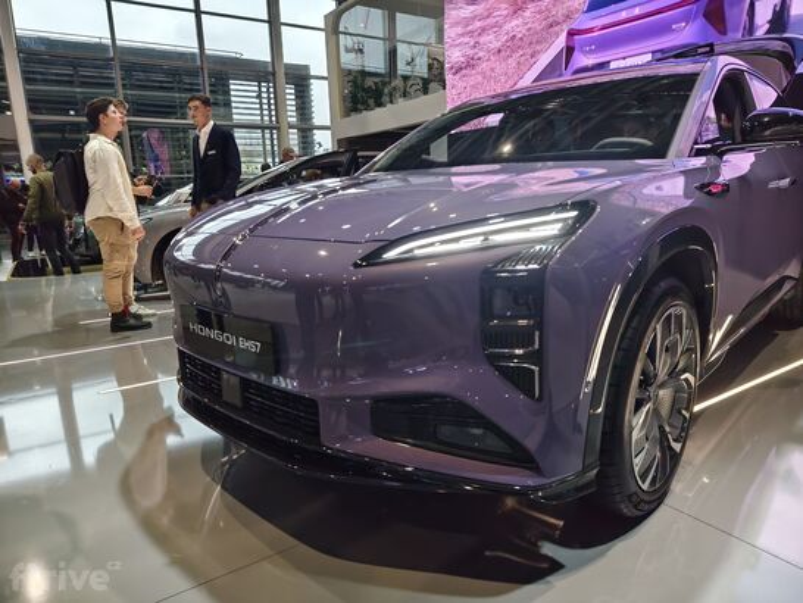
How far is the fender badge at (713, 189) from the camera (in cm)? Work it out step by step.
Edges: (697, 190), (729, 184)
Actual span: about 10.7 cm
Span in the image = sqrt((729 - 697)^2 + (190 - 184)^2) = 33 px
Focal length: about 530 px
Depth = focal length * actual span / span in the image = 530 * 10.7 / 33 = 171.8 cm
